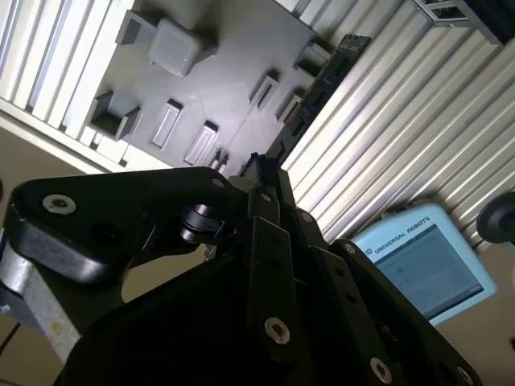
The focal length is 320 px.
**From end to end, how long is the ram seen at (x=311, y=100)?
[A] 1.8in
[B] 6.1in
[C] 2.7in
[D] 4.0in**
C

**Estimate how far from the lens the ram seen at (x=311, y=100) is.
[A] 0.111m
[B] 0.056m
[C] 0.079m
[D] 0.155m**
D

